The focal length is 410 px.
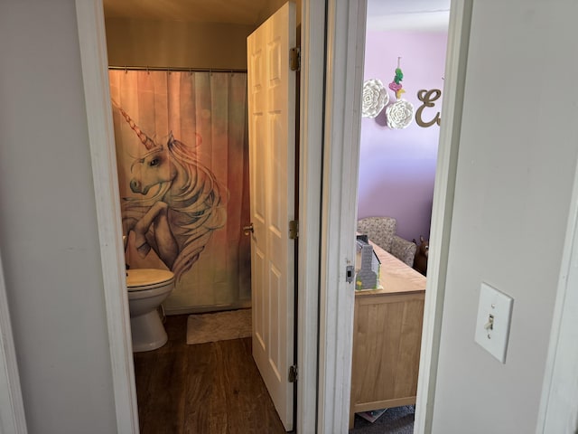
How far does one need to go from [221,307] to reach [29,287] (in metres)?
2.19

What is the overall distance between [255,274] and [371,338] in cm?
82

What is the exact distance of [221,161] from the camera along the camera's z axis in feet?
10.6

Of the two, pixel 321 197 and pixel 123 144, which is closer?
pixel 321 197

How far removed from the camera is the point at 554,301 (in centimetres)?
59

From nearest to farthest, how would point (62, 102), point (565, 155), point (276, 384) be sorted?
point (565, 155) < point (62, 102) < point (276, 384)

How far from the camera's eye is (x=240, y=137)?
3.22m

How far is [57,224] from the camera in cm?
140

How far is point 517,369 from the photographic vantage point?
67 cm

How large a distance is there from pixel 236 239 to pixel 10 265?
2073 millimetres

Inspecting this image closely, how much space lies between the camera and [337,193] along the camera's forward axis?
160 centimetres

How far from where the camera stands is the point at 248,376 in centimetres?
255

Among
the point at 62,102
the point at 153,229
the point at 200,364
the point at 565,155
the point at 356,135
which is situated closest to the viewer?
the point at 565,155

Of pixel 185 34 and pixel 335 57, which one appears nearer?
pixel 335 57

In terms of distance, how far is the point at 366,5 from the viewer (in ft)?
4.86

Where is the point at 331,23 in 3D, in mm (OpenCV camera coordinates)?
(153, -688, 1478)

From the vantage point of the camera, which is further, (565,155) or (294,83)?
(294,83)

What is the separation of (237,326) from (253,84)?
1844mm

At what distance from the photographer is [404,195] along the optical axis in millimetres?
4031

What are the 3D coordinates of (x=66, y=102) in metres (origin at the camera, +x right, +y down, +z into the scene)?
(-0.72, -0.37, 1.33)

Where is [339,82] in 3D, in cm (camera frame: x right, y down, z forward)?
(18, -49, 151)

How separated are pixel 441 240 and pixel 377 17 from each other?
2783 millimetres

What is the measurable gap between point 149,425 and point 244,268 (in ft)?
4.98
